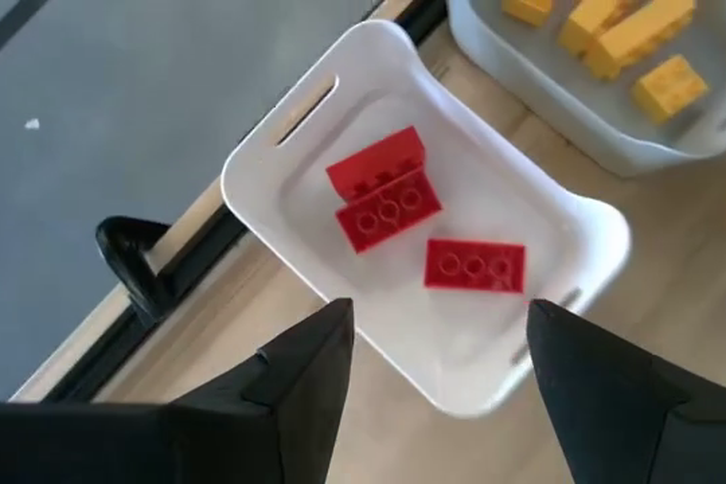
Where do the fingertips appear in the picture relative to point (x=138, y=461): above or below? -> The fingertips appear above point (x=138, y=461) in the picture.
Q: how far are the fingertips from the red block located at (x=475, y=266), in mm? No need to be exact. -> The fingertips are 177 mm from the red block located at (x=475, y=266).
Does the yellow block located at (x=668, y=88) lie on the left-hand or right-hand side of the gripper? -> Right, judging by the image.
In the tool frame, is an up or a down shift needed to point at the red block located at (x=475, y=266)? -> For pointing at the red block located at (x=475, y=266), the required vertical shift in the gripper's frame is down.
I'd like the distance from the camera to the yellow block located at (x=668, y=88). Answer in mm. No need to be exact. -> The yellow block located at (x=668, y=88) sits about 284 mm away.
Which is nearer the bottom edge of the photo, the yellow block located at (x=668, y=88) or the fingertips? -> The fingertips are closer to the bottom edge than the yellow block located at (x=668, y=88).
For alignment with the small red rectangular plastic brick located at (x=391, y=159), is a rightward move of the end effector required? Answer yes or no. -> no
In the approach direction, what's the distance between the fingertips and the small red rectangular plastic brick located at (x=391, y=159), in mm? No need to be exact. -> About 186 mm, forward only.
